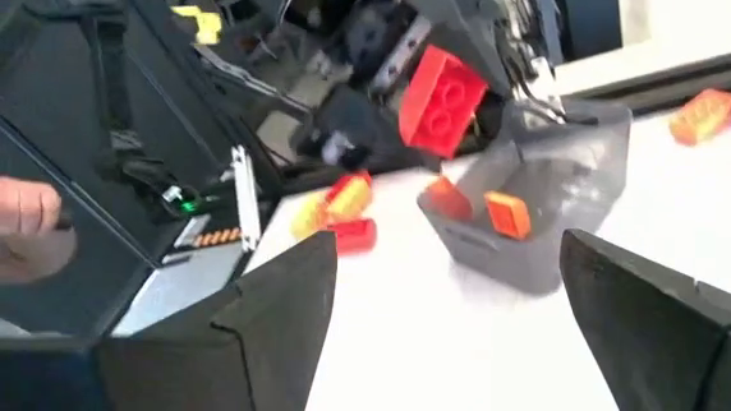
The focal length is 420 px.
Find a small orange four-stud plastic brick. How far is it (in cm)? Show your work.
Pixel: (506, 207)
Edges: (490, 220), (527, 208)
Apparent span = √((527 - 490)² + (220 - 208)²) = 39 px
Physical span ≈ 3.7 cm
Distance from the camera = focal length · physical span / apparent span = 420 · 3.7 / 39 = 39.8 cm
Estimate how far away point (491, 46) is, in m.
0.212
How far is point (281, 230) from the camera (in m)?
0.595
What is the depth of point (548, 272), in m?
0.346
